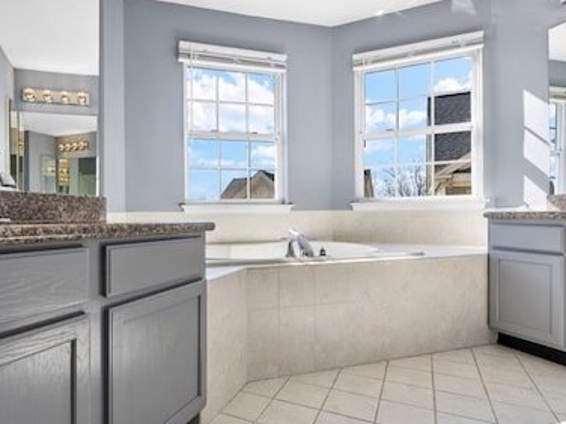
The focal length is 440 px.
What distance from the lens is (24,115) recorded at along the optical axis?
1.47m

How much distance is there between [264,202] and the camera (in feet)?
12.0

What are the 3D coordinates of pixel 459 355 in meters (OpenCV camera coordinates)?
(0.97, 0.80, 2.72)

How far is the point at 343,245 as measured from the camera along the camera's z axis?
3.52 meters

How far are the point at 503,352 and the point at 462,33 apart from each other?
7.64 ft

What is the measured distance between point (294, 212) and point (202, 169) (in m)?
0.85

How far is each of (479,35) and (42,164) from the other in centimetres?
330

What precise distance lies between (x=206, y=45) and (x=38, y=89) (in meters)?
2.01

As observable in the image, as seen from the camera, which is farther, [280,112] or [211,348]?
[280,112]

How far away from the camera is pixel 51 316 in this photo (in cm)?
91

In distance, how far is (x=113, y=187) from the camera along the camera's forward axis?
9.78 ft

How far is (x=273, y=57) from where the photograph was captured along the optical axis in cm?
364

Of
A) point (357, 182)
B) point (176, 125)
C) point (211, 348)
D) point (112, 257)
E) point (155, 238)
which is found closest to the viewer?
point (112, 257)

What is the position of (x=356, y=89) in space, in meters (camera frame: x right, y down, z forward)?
(0.60, -1.08, 3.91)

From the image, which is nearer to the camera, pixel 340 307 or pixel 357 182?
pixel 340 307

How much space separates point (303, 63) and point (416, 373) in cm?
259

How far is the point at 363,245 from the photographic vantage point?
138 inches

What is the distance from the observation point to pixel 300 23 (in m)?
3.78

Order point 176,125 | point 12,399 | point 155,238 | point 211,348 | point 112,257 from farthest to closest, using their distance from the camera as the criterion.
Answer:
1. point 176,125
2. point 211,348
3. point 155,238
4. point 112,257
5. point 12,399

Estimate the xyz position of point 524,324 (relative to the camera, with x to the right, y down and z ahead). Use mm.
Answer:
(1308, 614, 2735)

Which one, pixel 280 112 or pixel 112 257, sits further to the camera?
pixel 280 112

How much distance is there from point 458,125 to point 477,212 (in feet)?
2.32

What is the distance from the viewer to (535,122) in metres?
3.32
